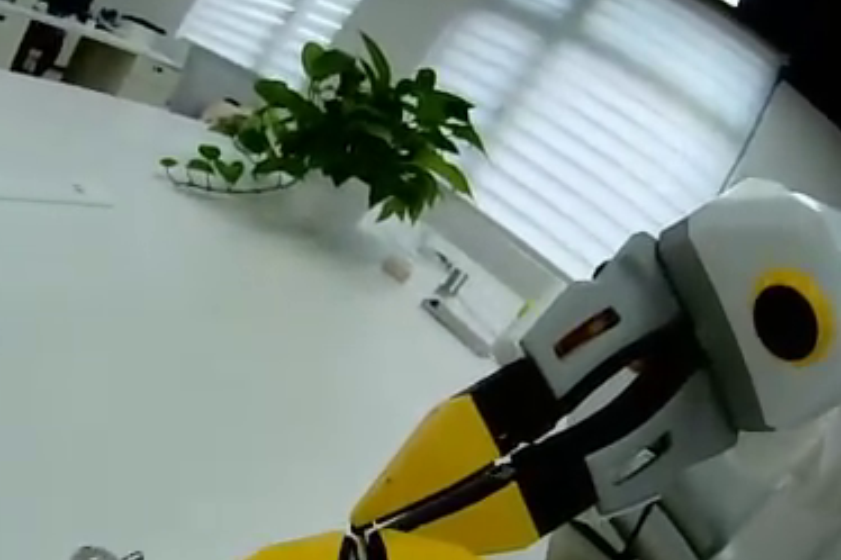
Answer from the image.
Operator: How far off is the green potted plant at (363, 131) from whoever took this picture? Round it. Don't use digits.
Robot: Seventy-two centimetres
